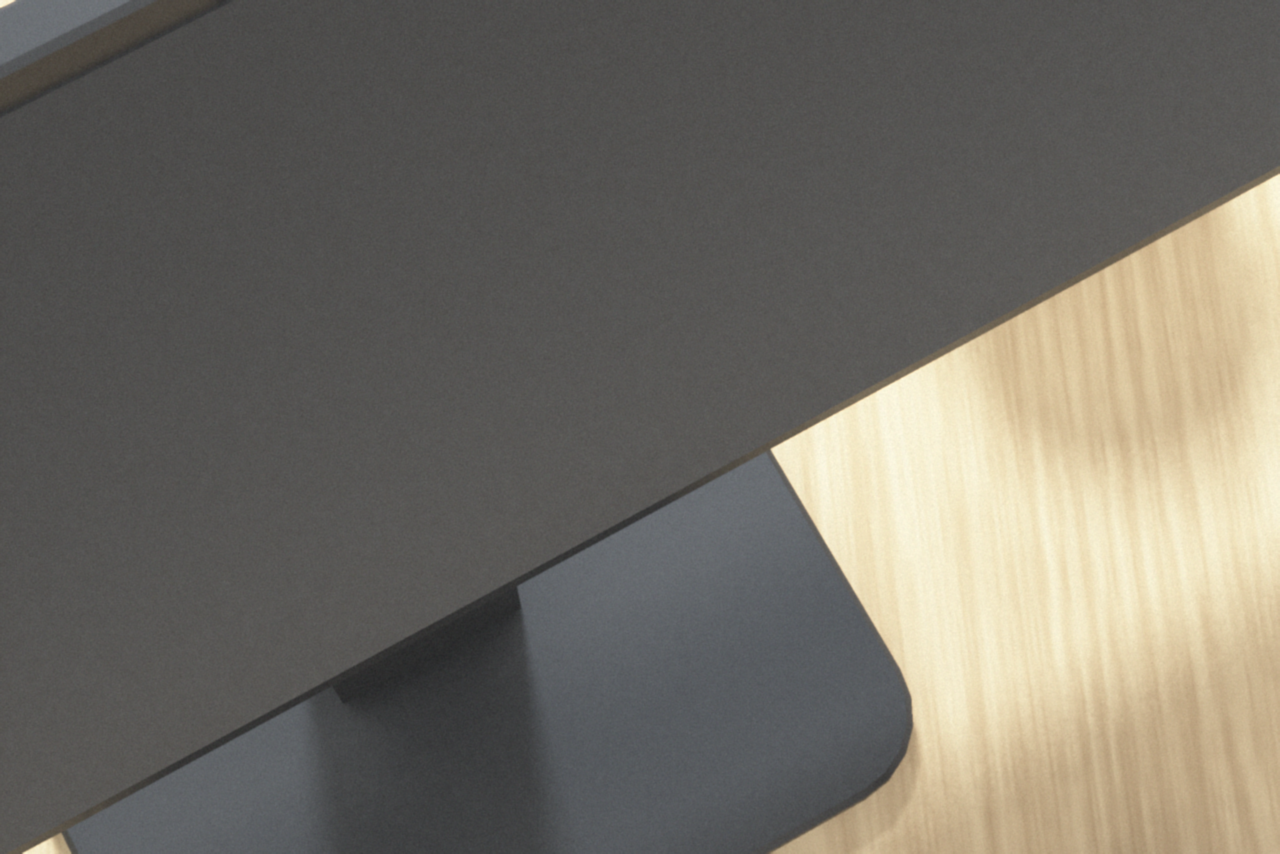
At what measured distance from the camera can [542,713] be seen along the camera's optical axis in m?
0.740

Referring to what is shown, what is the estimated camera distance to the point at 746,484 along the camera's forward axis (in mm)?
757

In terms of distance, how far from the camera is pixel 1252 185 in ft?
2.300

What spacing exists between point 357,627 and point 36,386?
0.775ft

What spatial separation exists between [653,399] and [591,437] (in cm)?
1.6

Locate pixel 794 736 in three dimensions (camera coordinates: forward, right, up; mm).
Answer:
(738, 42, -84)

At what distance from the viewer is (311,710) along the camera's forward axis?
0.741m

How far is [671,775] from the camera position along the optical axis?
2.413 feet

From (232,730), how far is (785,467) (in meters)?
0.190

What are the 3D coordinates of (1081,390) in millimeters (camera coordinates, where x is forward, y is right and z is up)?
(775, 125, 10)

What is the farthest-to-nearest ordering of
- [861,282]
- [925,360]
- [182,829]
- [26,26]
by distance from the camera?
[182,829]
[925,360]
[861,282]
[26,26]

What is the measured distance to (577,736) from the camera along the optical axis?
73.8cm

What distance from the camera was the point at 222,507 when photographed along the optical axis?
19.51 inches

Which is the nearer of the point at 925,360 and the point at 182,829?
the point at 925,360

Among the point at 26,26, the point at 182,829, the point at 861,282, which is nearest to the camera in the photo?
the point at 26,26

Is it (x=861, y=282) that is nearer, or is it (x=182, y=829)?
(x=861, y=282)

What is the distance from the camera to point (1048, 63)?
514 mm

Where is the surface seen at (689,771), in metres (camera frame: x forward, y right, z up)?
(0.736, 0.013, -0.093)

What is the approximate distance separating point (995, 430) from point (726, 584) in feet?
0.297

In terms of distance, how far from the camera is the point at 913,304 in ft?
2.055

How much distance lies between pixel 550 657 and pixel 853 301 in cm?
18.8

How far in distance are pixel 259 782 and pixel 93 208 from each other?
0.402 m

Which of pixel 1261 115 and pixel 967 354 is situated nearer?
pixel 1261 115
